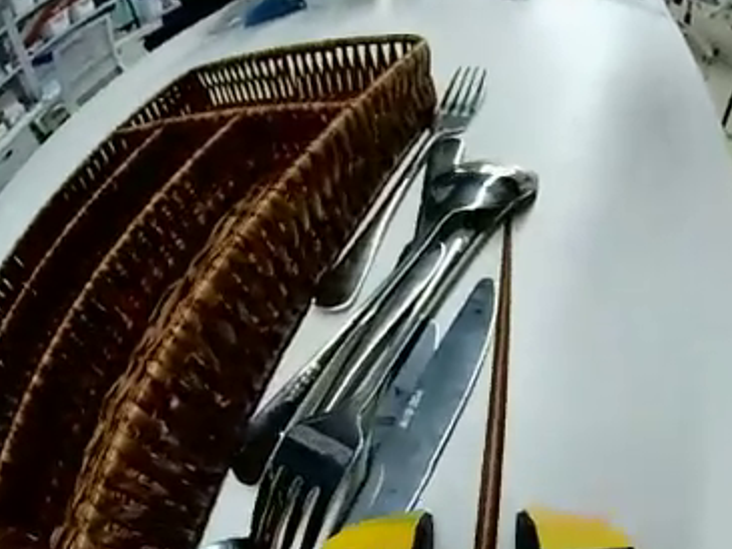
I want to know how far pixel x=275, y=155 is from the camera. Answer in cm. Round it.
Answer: I'd estimate 24 cm.
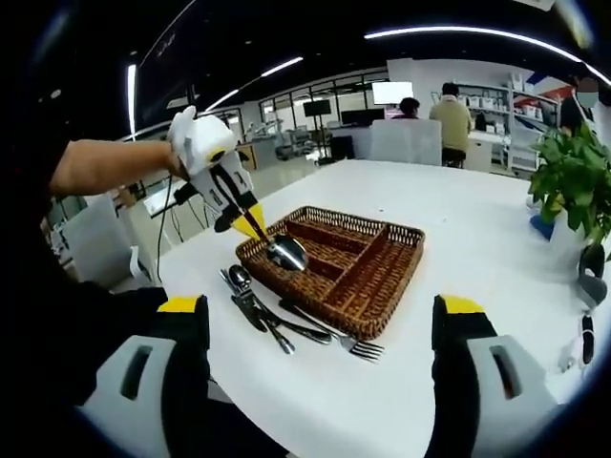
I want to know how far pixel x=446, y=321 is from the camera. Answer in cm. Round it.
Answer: I'd estimate 7 cm.
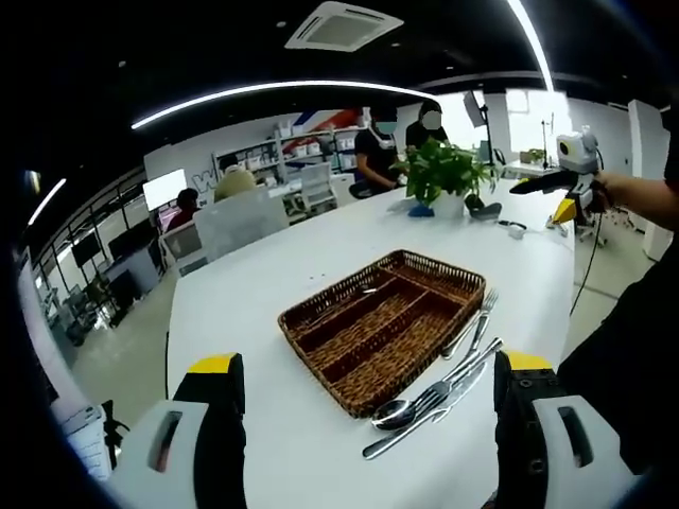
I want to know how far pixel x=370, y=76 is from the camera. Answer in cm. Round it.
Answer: I'd estimate 362 cm.
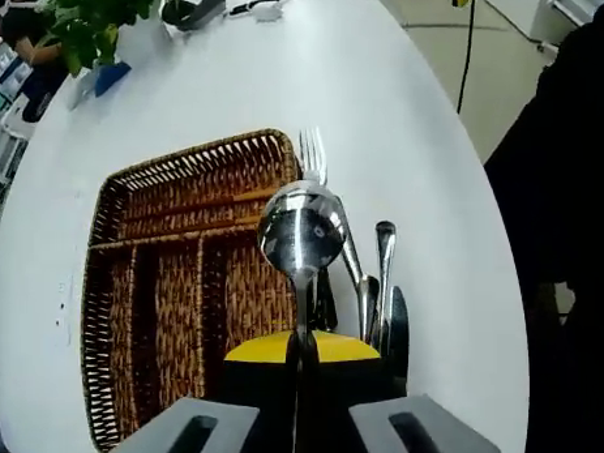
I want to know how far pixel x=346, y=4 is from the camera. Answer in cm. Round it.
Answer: I'd estimate 41 cm.
